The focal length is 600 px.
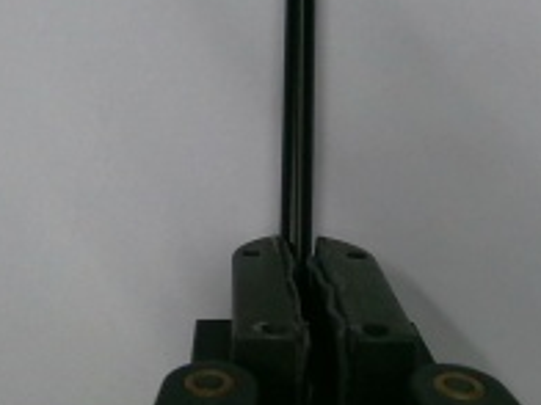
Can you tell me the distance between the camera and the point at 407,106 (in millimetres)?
122

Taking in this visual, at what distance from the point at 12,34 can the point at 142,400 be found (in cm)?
8.0

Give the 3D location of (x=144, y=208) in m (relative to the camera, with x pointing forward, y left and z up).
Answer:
(0.117, 0.025, -0.001)

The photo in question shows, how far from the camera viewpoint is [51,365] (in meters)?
0.11

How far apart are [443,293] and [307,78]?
5.0cm

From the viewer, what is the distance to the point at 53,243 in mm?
115

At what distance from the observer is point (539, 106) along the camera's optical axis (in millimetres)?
123

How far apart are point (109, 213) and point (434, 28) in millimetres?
75

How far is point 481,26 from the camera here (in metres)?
0.13

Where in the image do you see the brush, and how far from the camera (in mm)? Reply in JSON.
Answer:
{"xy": [296, 89], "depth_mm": 122}

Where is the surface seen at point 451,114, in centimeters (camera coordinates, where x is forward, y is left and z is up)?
(12.2, -3.5, 1.7)

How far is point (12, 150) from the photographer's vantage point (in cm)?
11.9

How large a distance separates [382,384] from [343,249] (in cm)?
3.2

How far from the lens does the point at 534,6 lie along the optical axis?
127mm

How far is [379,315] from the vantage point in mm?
76
